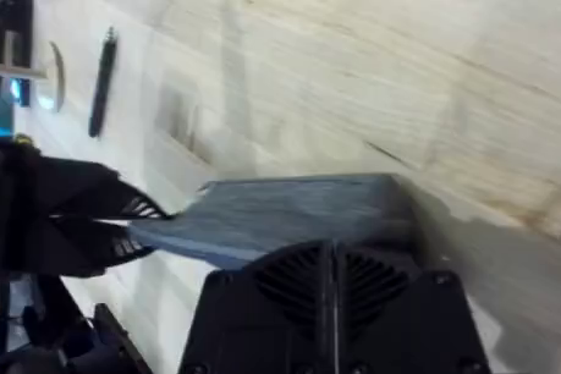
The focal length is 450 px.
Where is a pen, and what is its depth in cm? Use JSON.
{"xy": [109, 47], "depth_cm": 51.6}
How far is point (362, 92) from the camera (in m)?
0.29
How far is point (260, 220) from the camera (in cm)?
24.6
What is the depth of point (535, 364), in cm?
23.2
